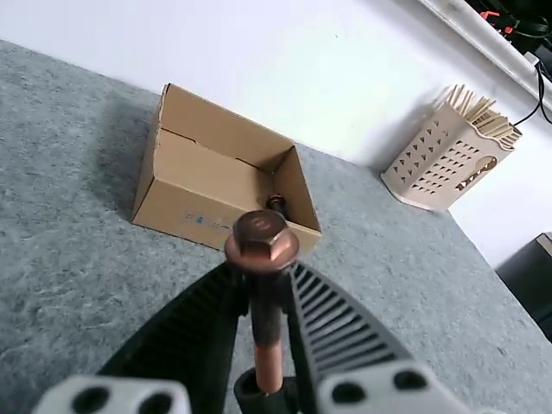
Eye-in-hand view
Based on this photo, what's the distance between the point at (135, 285) and the bolt near (262, 242) in m? Digits only.
=> 0.19
Based on this photo, what's the distance between the point at (305, 92) and the point at (235, 250) in m? Digits only.
=> 0.46
Based on this photo, what's the distance between the point at (402, 85) and the point at (524, 291) in m? Digits only.
=> 0.93
Based on this photo, what's the distance between the point at (372, 197) and the point at (428, 61) in m? Digits only.
=> 0.21
The point at (372, 197) is it farther from camera than the bolt near (262, 242)? True or false?
=> true
Which is more close to camera, the point at (524, 291) or the point at (402, 85)?
=> point at (402, 85)
The point at (428, 61) — depth in m? Digits only.
=> 0.57
The point at (305, 92) further away than the point at (135, 285)? True or false?
=> true
